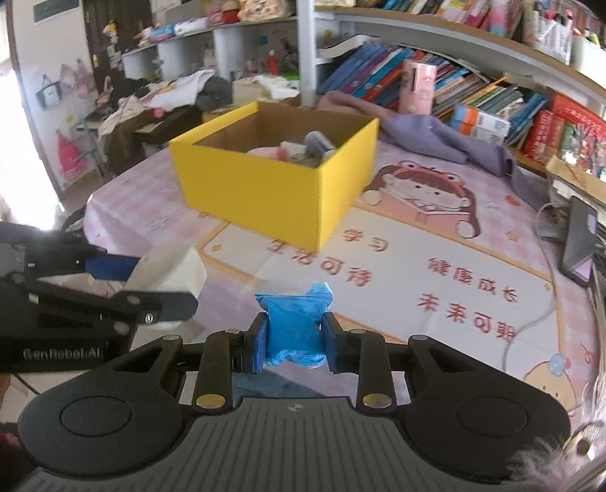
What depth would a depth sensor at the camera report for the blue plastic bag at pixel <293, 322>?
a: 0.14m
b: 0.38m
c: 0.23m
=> a
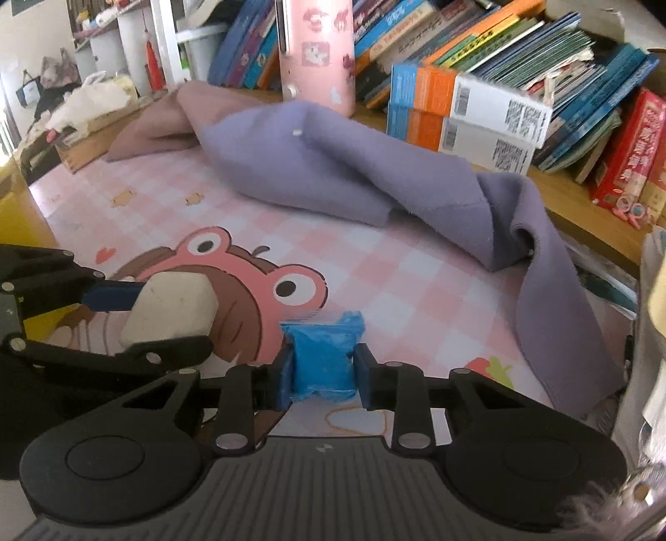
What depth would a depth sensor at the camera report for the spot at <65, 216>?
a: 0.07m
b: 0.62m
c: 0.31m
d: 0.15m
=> c
